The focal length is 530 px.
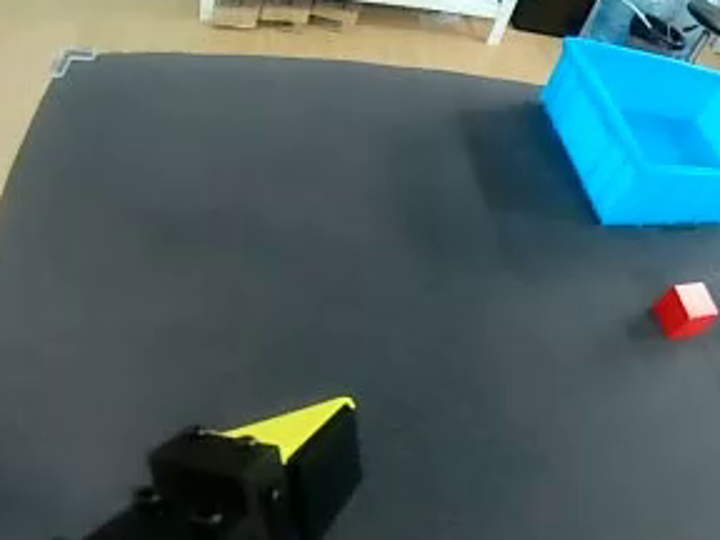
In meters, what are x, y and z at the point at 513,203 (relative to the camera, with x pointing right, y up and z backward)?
(0.113, 0.049, -0.376)

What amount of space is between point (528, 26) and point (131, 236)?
2.08 metres

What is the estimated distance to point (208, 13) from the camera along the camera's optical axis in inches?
63.77

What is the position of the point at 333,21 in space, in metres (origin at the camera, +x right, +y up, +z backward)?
(-0.140, 0.857, -1.728)

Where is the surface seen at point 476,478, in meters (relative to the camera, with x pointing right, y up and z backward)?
(0.054, -0.110, -0.257)

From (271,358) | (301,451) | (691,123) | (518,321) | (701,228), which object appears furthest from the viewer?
(691,123)

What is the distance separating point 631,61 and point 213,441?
0.48m

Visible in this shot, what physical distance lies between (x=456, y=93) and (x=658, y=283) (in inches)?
9.50

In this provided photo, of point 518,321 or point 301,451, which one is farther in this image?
point 518,321

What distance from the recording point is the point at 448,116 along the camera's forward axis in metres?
0.42

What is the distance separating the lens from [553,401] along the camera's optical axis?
0.942 ft

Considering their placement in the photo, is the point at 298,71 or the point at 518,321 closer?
the point at 518,321

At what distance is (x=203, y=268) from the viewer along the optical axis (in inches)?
11.94

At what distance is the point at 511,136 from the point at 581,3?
1886mm

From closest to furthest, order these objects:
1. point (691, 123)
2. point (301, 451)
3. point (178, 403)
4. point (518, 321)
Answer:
point (301, 451) < point (178, 403) < point (518, 321) < point (691, 123)

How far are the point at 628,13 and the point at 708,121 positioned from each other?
5.693 ft

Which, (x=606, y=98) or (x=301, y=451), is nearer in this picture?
(x=301, y=451)

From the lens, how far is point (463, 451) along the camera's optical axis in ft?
0.87

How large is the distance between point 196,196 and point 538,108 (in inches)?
12.44

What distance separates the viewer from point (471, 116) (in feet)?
1.41

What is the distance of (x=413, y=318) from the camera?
0.31 metres

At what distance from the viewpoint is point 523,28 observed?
6.413 ft

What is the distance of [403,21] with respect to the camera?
181.0 cm
